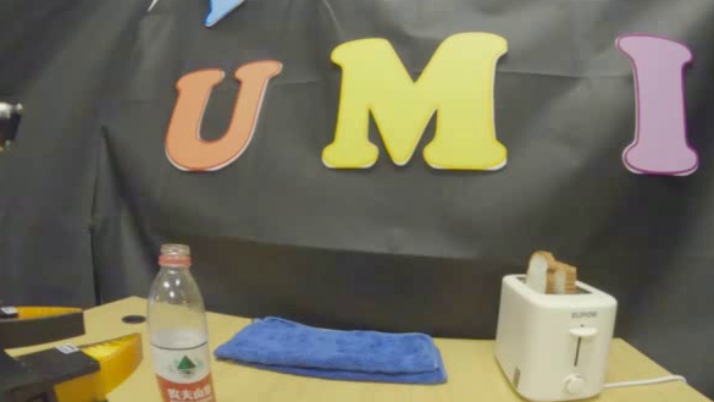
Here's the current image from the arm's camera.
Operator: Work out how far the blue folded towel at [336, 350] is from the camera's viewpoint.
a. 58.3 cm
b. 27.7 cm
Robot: a. 58.3 cm
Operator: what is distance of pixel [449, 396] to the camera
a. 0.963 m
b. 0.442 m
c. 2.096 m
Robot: b. 0.442 m
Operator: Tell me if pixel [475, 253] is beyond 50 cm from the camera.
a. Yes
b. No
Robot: a. Yes
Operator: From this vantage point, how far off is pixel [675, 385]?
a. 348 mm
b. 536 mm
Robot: a. 348 mm
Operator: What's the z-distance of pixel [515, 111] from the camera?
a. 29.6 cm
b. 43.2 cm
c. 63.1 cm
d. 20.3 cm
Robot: c. 63.1 cm
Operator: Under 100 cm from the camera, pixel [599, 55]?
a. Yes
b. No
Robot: a. Yes
